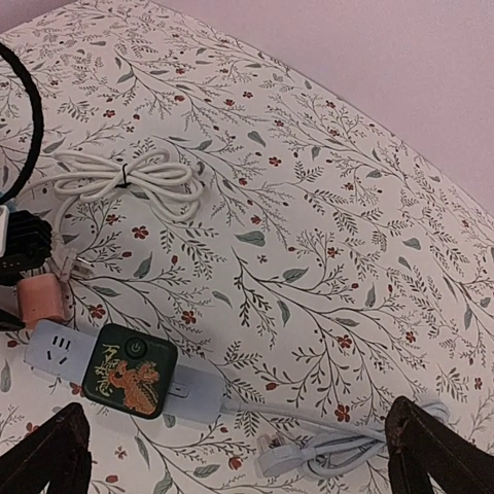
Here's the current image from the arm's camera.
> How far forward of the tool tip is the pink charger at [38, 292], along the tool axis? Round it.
18 cm
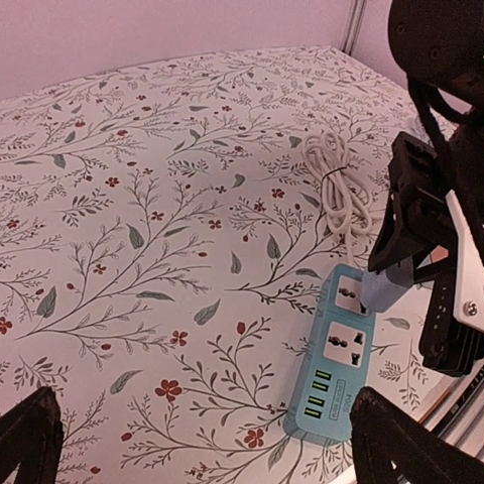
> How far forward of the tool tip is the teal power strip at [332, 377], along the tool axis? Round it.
11 cm
